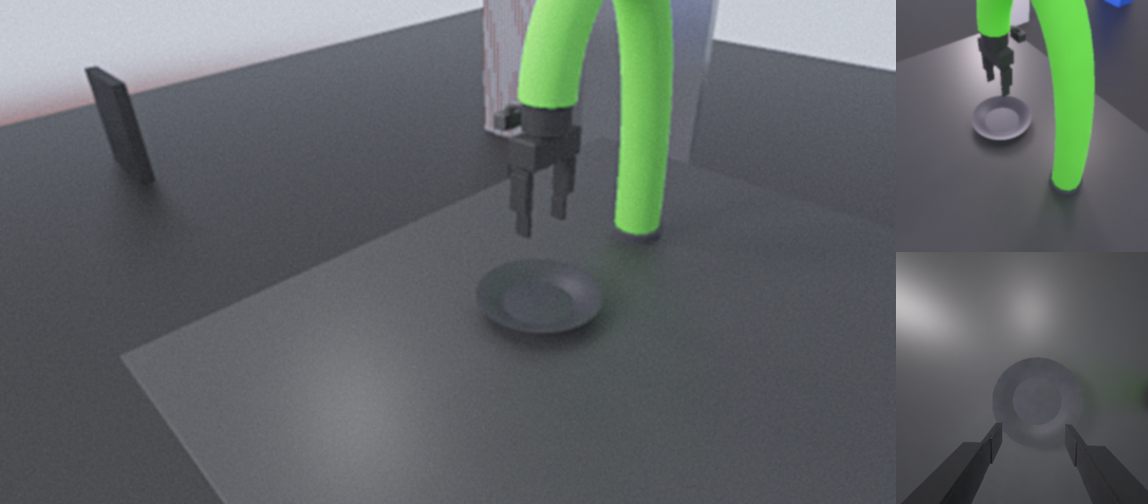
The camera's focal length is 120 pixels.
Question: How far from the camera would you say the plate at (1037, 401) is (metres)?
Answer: 0.268 meters

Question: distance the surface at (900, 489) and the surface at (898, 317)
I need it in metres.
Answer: 0.438 meters

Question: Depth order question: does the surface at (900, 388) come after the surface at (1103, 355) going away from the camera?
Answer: Yes

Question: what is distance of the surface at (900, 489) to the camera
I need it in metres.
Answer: 0.337 meters

